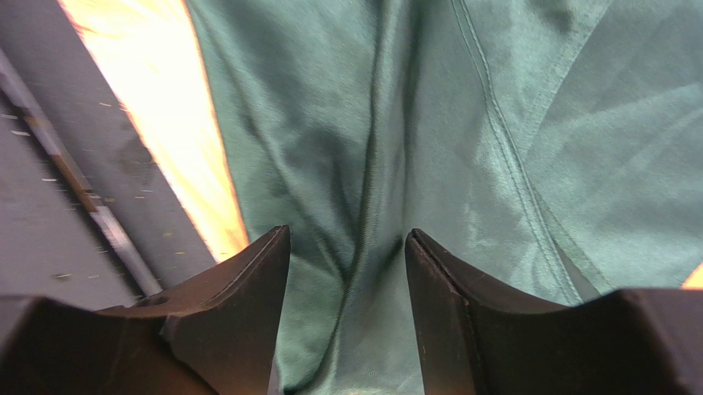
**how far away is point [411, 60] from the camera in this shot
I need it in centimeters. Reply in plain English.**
From the viewpoint of this photo, point [411, 60] is 15.9 cm away.

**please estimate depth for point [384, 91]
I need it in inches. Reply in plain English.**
Along the camera's viewing axis, point [384, 91] is 6.2 in out.

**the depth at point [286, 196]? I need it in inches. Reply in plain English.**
Looking through the camera, point [286, 196] is about 6.4 in away.

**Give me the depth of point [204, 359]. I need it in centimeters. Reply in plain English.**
The range from the camera to point [204, 359] is 6.4 cm.

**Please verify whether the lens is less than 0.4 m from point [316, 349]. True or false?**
True

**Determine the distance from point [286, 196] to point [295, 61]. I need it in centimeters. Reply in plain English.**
The distance from point [286, 196] to point [295, 61] is 5.9 cm.

